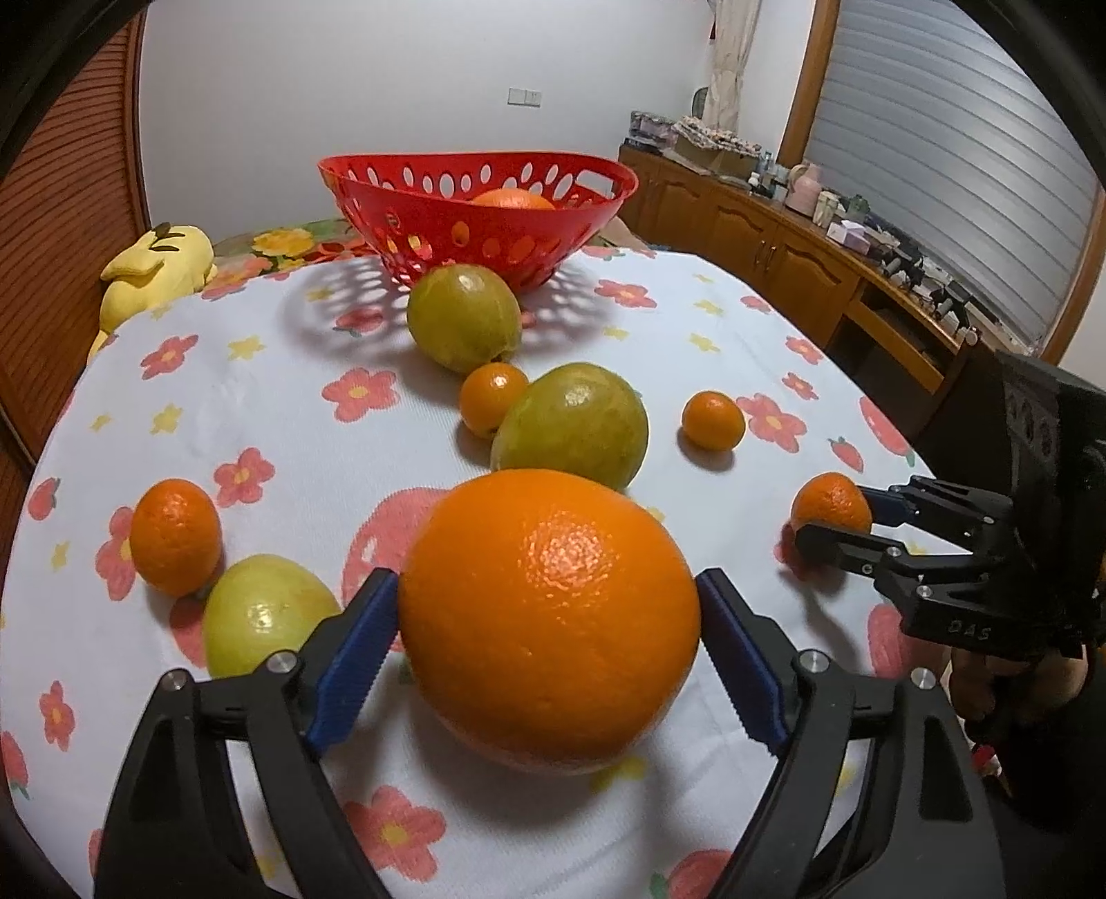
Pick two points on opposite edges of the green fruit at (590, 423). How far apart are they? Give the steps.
Actual span ≈ 5.4 cm
Endpoints: (508, 411), (648, 433)
Span in pixels = √((648 - 508)² + (433 - 411)²) = 142 px
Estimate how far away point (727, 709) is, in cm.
13.1
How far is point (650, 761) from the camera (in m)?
0.116
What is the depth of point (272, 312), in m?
0.256
